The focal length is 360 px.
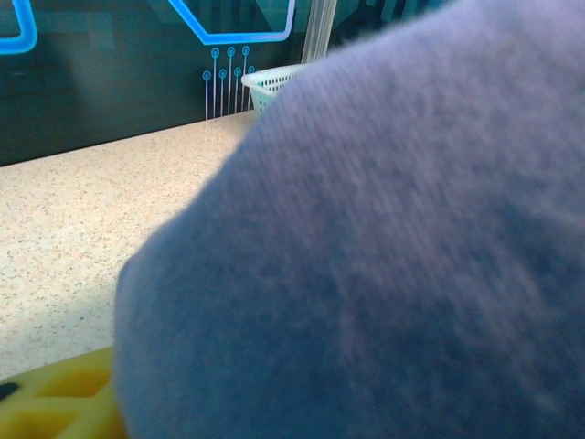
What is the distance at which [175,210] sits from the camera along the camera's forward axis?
1.530 ft

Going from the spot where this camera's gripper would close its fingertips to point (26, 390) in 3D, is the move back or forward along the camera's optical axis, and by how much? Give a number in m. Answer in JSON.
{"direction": "back", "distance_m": 0.030}

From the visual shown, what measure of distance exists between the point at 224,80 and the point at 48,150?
0.329m

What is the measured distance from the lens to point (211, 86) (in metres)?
0.673

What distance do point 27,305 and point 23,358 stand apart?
57 mm

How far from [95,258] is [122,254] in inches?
1.07

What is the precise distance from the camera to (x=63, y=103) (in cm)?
50.1

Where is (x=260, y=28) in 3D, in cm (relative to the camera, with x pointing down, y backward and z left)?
(-36.9, -68.7, 6.3)

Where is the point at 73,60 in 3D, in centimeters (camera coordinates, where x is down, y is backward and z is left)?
(-21.8, -48.5, 30.2)

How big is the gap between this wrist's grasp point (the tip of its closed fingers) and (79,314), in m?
0.311

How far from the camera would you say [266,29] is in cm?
69.9

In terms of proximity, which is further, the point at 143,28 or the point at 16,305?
the point at 143,28

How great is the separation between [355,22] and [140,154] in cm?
51.0

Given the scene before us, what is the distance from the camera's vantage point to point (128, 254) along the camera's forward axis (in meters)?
0.394

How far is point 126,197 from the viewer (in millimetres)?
472

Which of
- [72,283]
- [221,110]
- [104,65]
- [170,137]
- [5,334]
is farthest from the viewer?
[221,110]

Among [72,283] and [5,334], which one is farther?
[72,283]

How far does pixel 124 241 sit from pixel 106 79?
278 millimetres

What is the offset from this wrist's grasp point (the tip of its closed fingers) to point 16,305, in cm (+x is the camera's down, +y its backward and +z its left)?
(4.5, -22.9, 25.3)

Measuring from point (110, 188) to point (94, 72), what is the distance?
17.8 centimetres

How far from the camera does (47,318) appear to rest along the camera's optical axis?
12.48 inches

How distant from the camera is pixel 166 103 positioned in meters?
0.622

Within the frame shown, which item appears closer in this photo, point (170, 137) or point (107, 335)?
point (107, 335)

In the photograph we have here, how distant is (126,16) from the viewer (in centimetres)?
50.7

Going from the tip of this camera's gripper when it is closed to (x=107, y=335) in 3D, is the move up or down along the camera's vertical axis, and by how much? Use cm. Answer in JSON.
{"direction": "down", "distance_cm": 6.9}

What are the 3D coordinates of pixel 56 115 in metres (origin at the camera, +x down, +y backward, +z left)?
(-0.147, -0.502, 0.337)

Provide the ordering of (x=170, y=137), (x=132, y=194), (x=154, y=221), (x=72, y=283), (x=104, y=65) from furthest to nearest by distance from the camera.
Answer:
(x=170, y=137) > (x=104, y=65) > (x=132, y=194) > (x=154, y=221) > (x=72, y=283)
